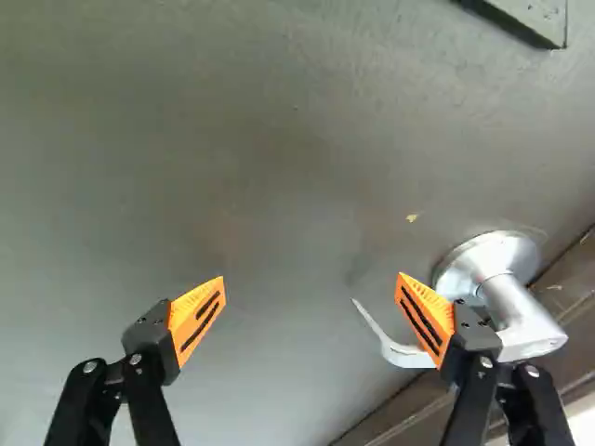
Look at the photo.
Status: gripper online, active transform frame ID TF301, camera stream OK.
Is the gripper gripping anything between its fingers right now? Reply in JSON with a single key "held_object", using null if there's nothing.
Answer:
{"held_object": null}
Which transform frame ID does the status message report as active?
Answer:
The active transform frame ID is TF301.
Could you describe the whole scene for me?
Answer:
A gripper with two orange-tipped fingers on black mounts is open in front of a plain dark grey surface that looks like a door. A silver lever handle with a round base sits at the right, partly behind one of the fingers. Brownish trim runs along the lower right edge, and part of a dark raised piece shows at the top right.
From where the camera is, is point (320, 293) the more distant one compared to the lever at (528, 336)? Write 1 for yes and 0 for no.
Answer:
1
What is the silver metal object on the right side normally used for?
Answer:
Opening a door
